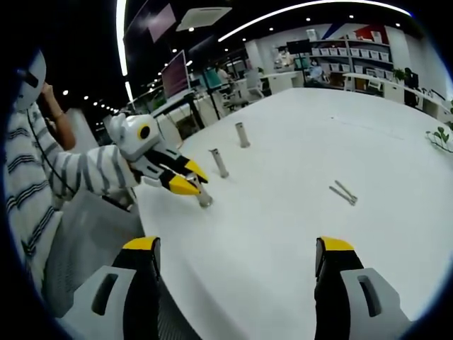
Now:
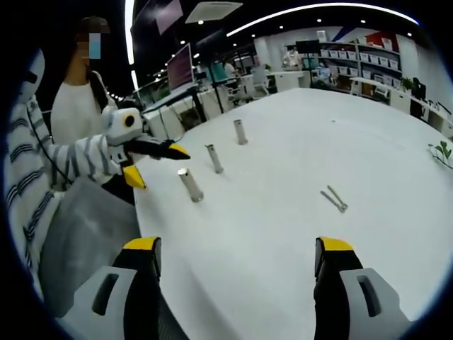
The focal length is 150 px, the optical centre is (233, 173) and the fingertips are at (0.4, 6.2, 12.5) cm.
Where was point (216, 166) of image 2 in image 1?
[221, 171]
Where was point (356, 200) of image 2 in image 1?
[364, 192]
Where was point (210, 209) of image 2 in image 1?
[217, 213]
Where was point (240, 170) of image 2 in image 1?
[244, 173]
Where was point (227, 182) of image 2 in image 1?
[233, 185]
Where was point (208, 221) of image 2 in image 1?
[215, 225]
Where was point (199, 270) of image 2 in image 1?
[202, 273]
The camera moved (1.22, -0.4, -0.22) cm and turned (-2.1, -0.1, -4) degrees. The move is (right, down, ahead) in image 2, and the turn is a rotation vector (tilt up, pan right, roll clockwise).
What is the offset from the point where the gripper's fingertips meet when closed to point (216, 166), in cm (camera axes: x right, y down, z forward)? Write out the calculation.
Match in image 1: (221, 171)
Lens distortion: small
Without the rotation = (221, 171) rotated by (2.1, 0.1, 4) degrees = (222, 165)
Parallax in x = 222 - 216 = 6 px, too small to triangulate
Depth ≈ 30.7 cm
Right of the camera = (x - centre x) × depth / focal length = (216 - 233) × 30.7 / 150 = -3.5 cm
Down from the camera = (y - centre y) × depth / focal length = (166 - 173) × 30.7 / 150 = -1.4 cm
From the fingertips = (right, down, depth) - fingertips = (-3.5, -1.4, 30.7) - (0.4, 6.2, 12.5) = (-3.9, -7.6, 18.2) cm
Would the fingertips close on that exact spot? no
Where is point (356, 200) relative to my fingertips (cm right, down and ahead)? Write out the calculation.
Match in image 1: (364, 192)
Lens distortion: too large to triangulate
Depth ≈ 17.3 cm
Right of the camera ≈ 19.0 cm
Down from the camera ≈ 4.1 cm
From the fingertips = (right, down, depth) - fingertips = (19.0, 4.1, 17.3) - (0.4, 6.2, 12.5) = (18.6, -2.1, 4.8) cm
Would the fingertips close on that exact spot? no
